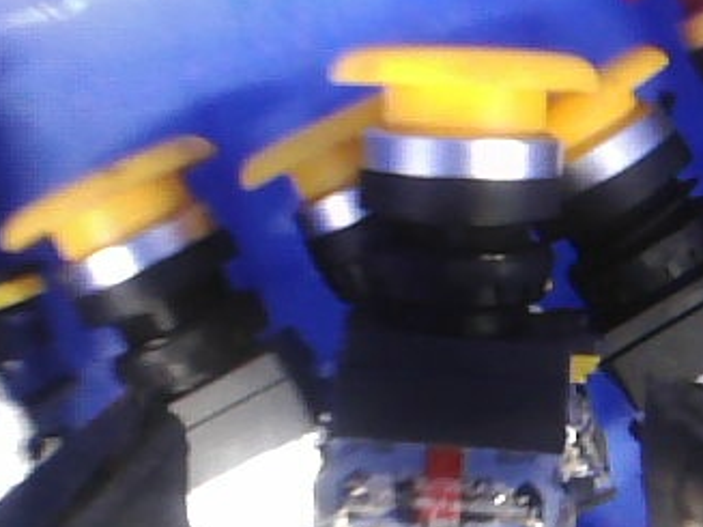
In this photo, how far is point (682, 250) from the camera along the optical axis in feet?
0.547

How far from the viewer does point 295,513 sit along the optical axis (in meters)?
0.177

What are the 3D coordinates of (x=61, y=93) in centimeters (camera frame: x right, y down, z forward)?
(-5.6, -3.3, 20.6)

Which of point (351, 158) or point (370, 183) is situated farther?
point (351, 158)

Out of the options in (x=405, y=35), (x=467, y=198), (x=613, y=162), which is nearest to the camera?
(x=467, y=198)

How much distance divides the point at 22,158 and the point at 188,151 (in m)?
0.049

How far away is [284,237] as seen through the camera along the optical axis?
202mm

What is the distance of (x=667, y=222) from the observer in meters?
0.167

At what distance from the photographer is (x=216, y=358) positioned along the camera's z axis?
17.8 centimetres

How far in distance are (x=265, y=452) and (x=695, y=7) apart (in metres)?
0.101

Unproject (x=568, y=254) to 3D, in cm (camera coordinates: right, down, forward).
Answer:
(3.7, -0.1, 17.9)

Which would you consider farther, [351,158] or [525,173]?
[351,158]

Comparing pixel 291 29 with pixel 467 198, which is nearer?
pixel 467 198

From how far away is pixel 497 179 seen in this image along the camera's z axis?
0.141 metres

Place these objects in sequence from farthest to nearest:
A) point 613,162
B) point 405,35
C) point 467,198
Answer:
point 405,35, point 613,162, point 467,198

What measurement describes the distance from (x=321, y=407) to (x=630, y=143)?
0.220 ft

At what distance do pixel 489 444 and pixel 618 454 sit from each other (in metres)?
0.056

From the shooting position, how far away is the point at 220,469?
177 millimetres

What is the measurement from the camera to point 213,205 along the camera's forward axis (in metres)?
0.204

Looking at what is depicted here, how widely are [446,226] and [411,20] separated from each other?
65 mm

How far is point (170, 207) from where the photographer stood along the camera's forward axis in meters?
0.177

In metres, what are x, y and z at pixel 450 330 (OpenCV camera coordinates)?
(0.014, 0.009, 0.146)

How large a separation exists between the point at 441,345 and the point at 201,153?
5.8cm
